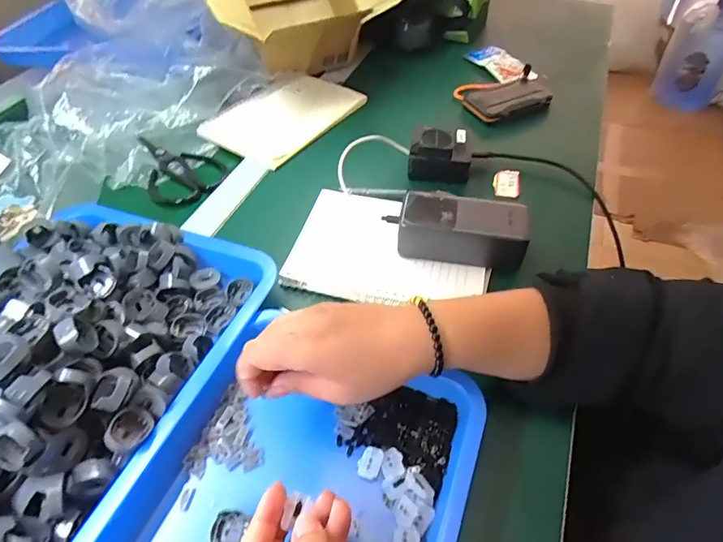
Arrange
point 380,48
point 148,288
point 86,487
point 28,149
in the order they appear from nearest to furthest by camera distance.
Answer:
1. point 86,487
2. point 148,288
3. point 28,149
4. point 380,48

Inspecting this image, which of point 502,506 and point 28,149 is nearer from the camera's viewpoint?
point 502,506

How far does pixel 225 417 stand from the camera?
377 millimetres

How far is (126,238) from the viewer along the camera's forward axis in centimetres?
46.5

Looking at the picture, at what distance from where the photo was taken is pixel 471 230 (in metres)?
0.446

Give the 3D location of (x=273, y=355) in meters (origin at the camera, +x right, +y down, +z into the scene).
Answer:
(-0.059, 0.057, 0.318)

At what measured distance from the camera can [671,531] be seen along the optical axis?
0.263 metres

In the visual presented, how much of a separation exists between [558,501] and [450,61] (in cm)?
66.3

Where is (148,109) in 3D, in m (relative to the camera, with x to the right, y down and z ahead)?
(-0.281, -0.214, 0.636)

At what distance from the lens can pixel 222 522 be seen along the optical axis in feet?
1.077

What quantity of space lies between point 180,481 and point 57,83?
0.532 meters

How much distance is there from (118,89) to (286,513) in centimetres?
60.9

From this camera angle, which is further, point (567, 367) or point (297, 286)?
point (297, 286)

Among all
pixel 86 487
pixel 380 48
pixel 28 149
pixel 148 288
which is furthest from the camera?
pixel 380 48

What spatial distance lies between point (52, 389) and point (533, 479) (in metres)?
0.353

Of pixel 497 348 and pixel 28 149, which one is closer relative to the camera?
pixel 497 348

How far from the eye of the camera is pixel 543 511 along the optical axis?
0.340m

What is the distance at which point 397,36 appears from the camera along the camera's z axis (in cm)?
74.3

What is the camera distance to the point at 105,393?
1.114 feet

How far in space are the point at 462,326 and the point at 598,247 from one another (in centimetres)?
119.4

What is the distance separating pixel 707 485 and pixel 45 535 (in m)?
0.400

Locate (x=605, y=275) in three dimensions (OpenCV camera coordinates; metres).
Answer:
(0.216, 0.004, 0.391)

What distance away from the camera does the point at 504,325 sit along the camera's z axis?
35.8 centimetres
